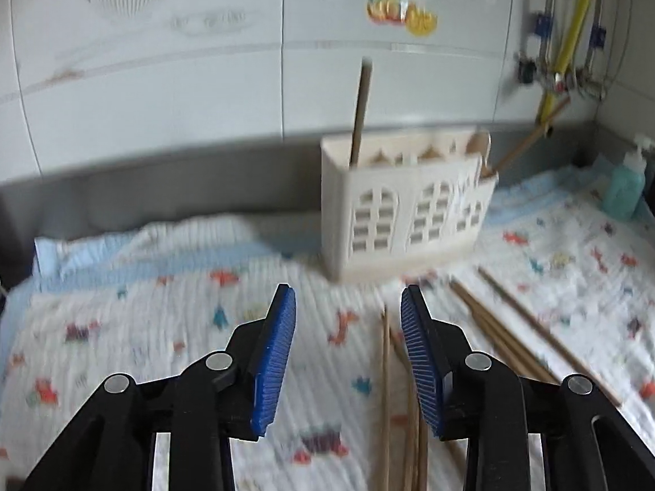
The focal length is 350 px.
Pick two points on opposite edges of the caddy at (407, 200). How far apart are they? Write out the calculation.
True size ≈ 15.7 cm
Opposite edges: (407, 131), (409, 276)
Size in the image = √((409 − 407)² + (276 − 131)²) = 145 px
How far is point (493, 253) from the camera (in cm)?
42.0
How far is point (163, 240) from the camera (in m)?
0.366
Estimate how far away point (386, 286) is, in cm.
36.7
